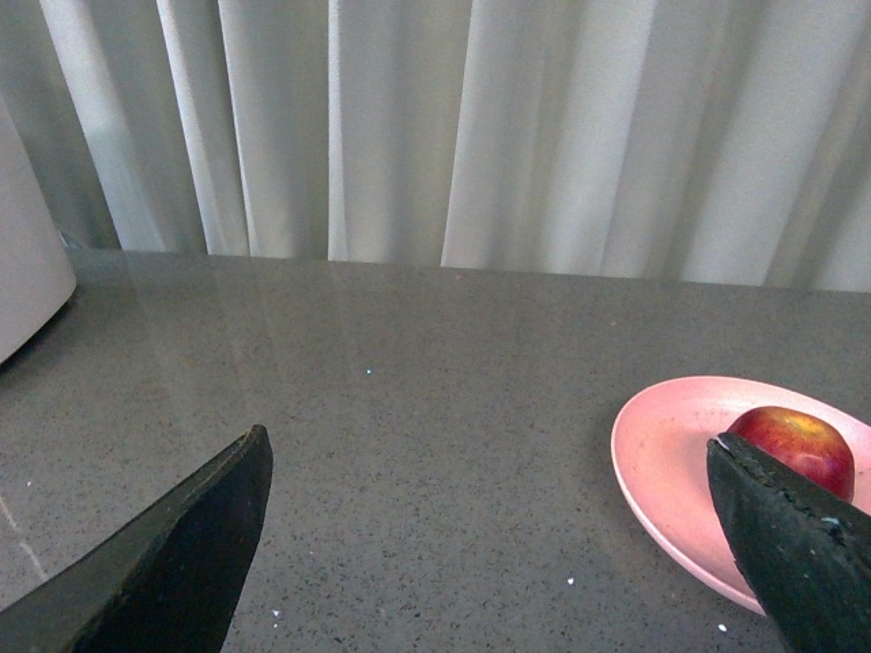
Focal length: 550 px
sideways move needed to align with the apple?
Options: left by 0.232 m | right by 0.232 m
right by 0.232 m
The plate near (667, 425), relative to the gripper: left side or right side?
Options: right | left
right
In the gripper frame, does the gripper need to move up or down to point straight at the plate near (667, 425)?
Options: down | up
down
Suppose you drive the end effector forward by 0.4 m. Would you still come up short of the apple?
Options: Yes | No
No
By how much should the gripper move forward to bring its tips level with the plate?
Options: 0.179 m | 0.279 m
0.279 m
